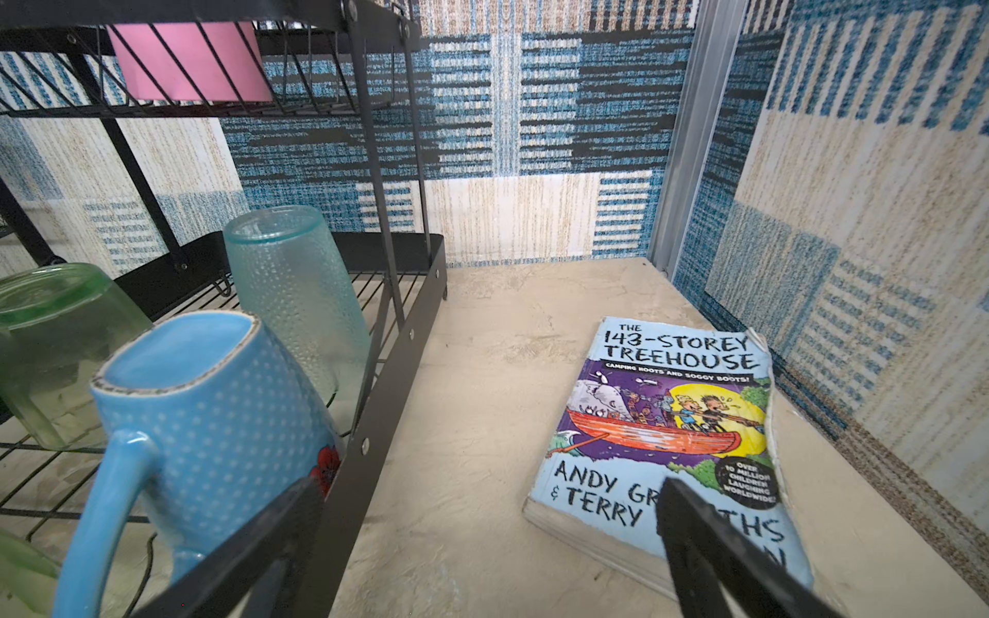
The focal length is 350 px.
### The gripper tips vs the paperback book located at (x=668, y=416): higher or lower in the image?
Lower.

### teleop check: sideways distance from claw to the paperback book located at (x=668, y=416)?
Right: 122 millimeters.

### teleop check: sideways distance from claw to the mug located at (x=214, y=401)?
Left: 107 millimeters.

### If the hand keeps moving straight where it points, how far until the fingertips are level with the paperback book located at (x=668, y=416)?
121 millimeters.

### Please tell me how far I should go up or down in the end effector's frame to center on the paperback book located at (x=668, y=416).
Down: 82 millimeters.

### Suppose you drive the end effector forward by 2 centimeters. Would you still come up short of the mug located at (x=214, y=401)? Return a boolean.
True

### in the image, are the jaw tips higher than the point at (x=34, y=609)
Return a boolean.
True.

